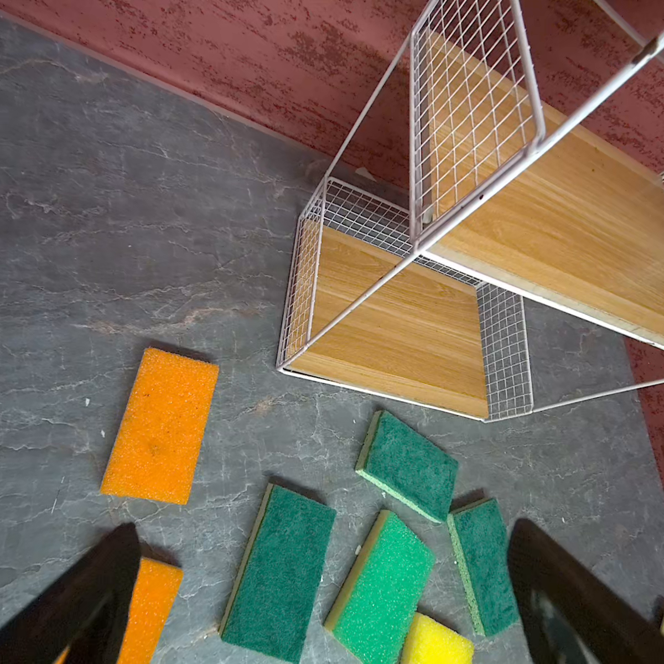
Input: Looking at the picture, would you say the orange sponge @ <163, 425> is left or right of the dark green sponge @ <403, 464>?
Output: Left
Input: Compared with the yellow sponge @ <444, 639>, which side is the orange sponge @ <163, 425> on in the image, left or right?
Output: Left
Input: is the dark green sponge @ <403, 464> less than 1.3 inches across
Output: No
